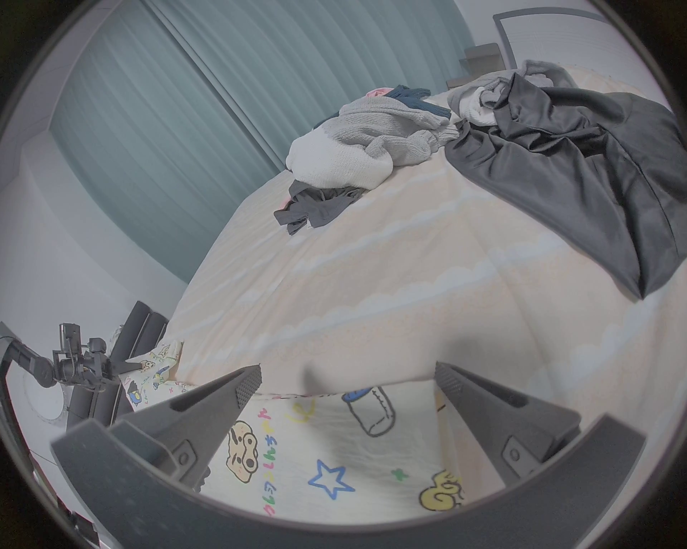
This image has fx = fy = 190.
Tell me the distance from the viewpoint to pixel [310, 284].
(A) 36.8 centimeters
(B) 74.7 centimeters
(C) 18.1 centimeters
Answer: (C)
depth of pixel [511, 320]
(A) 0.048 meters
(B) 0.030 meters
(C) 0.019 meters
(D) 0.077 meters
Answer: (D)
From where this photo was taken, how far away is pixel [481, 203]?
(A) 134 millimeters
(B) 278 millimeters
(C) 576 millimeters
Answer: (A)
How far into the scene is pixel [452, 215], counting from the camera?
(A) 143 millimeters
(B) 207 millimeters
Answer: (A)
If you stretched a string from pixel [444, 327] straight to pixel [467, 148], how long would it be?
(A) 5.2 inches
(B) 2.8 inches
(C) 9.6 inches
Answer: (C)
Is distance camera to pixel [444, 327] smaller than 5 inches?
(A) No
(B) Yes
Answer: (B)
